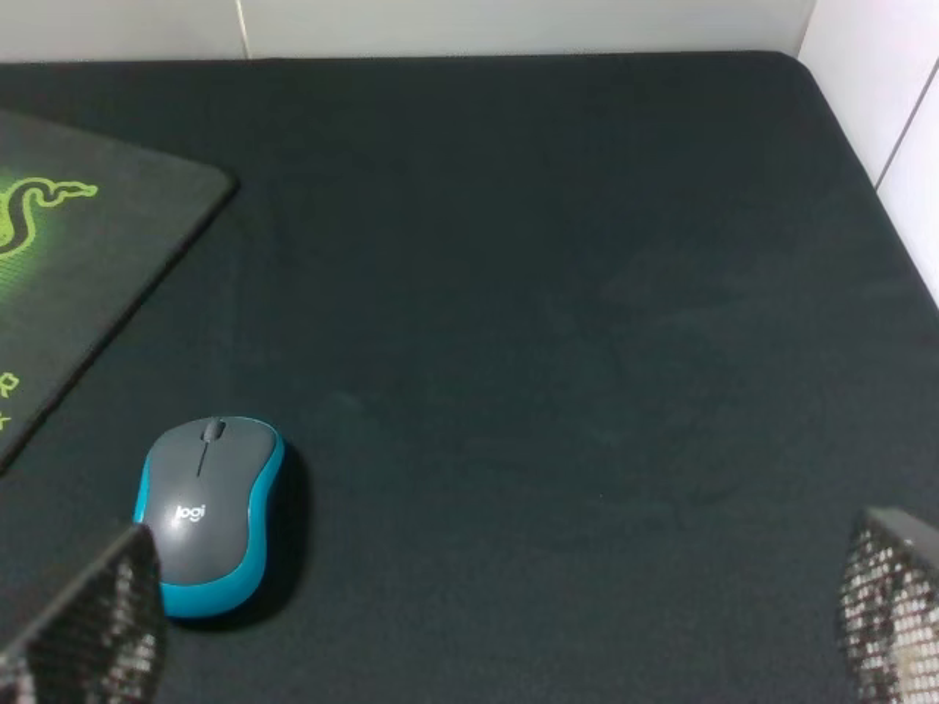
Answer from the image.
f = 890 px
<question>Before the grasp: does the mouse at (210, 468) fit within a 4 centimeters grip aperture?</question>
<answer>no</answer>
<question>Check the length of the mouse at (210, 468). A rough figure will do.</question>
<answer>9 centimeters</answer>
